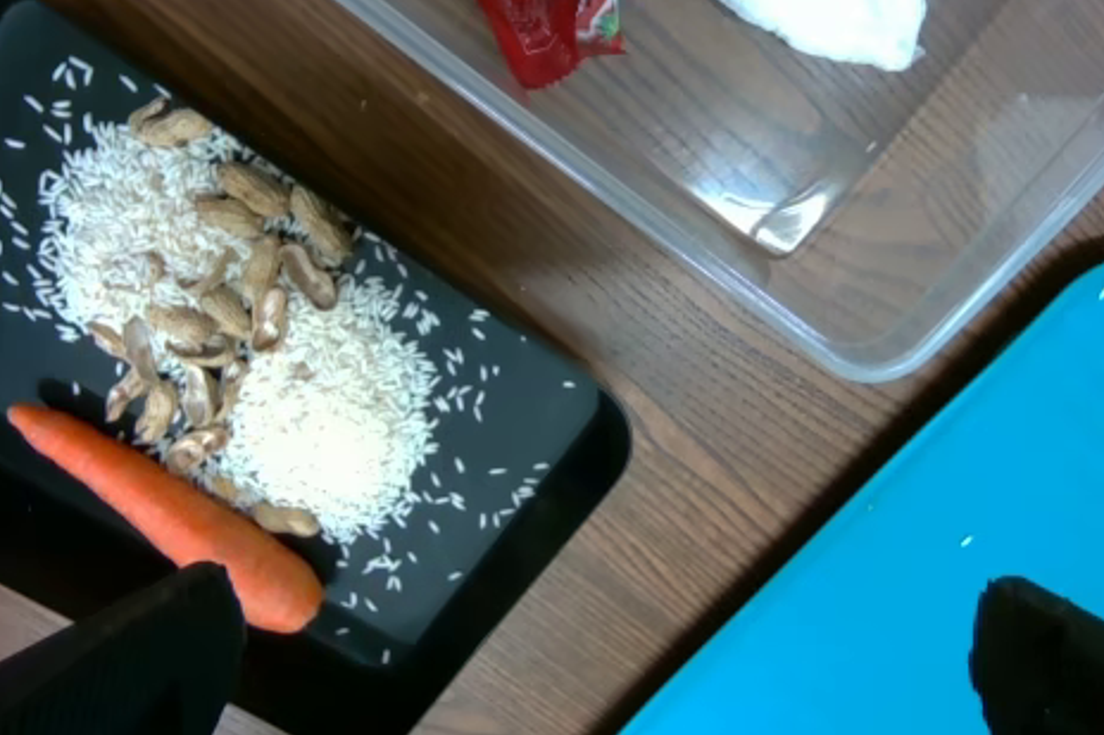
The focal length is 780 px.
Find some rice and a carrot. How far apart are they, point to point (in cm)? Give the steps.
Rice: at (334, 417), depth: about 29.8 cm
Carrot: at (158, 514), depth: about 29.1 cm
Offset in the image plane: about 7.4 cm
Depth offset = 29.8 - 29.1 = 0.7 cm
Total distance = sqrt(offset in the image plane^2 + depth offset^2) = sqrt(7.4^2 + 0.7^2) = 7.4 cm
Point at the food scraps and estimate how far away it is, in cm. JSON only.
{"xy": [227, 281], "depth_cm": 27.9}
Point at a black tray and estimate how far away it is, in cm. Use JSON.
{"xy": [536, 462], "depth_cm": 31.1}
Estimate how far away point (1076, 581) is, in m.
0.340
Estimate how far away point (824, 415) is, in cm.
31.5
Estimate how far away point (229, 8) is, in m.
0.261
